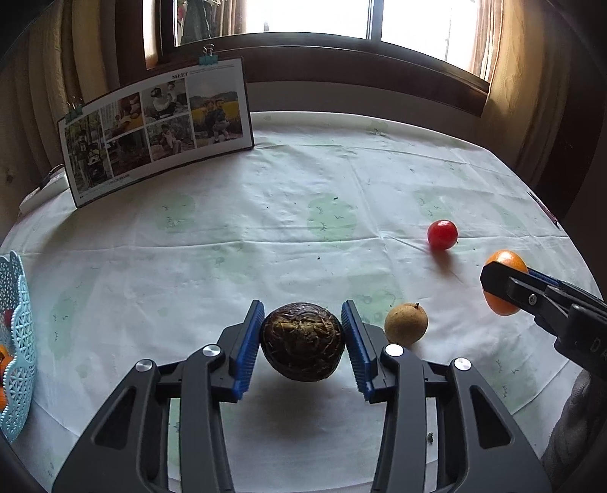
Operator: Is the small tan round fruit at (x=406, y=323) out past 50 millimeters from the camera? True or false?
Robot: true
Operator: If I'm looking through this camera, how far away is the red cherry tomato at (x=442, y=234)? (Unit: mm) Digits only.
Robot: 175
Operator: What's farther from the viewpoint: the white cloth at (x=304, y=212) or the point at (x=373, y=124)?
Robot: point at (x=373, y=124)
Operator: Where along the depth axis is the dark brown wrinkled fruit at (x=302, y=340), counting from the camera? (Unit: mm) Digits only.
Robot: 97
Operator: What distance separates the red cherry tomato at (x=442, y=234) from the photo board at (x=158, y=127)? (Unit: mm) Digits only.
Robot: 354
Operator: what's the gap in depth from the point at (x=495, y=231) to the point at (x=415, y=173)
(Unit: mm) Digits only.
Robot: 73
Operator: What's the camera's distance to the photo board at (x=158, y=127)? (Unit: mm) Digits only.
Robot: 239
